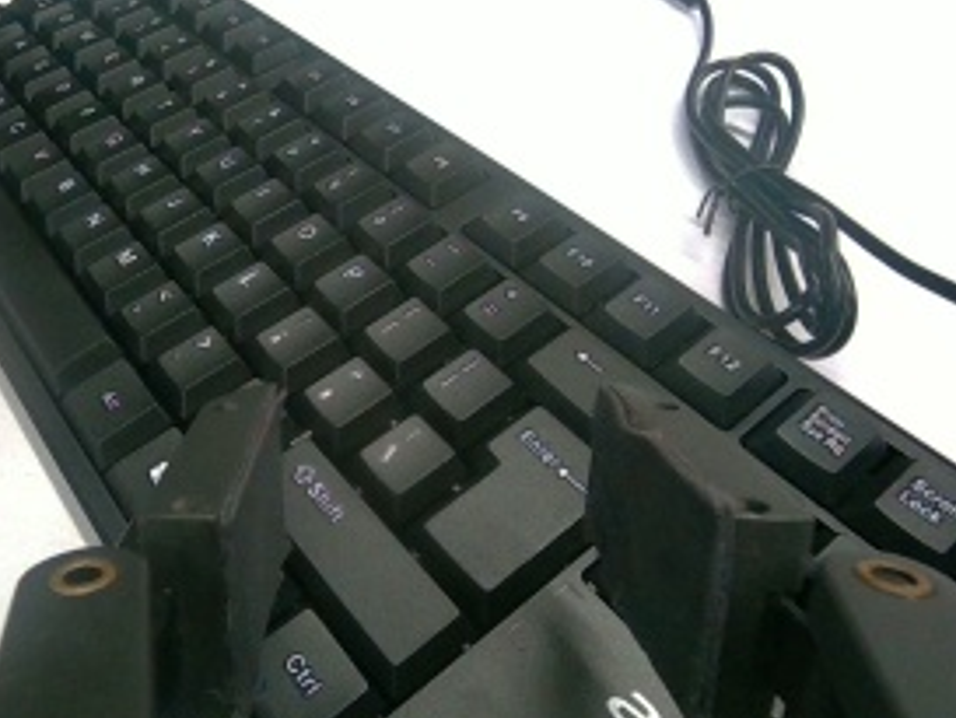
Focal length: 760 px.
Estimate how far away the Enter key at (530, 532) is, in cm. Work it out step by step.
True size ≈ 1.9 cm
Opposite edges: (482, 484), (561, 563)
Size in pixels = √((561 − 482)² + (563 − 484)²) = 112 px
Distance from the camera = focal length × true size ÷ size in pixels = 760 × 1.9 ÷ 112 = 12.9 cm
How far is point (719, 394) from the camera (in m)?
0.142
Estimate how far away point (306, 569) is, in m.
0.133
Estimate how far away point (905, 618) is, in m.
0.061
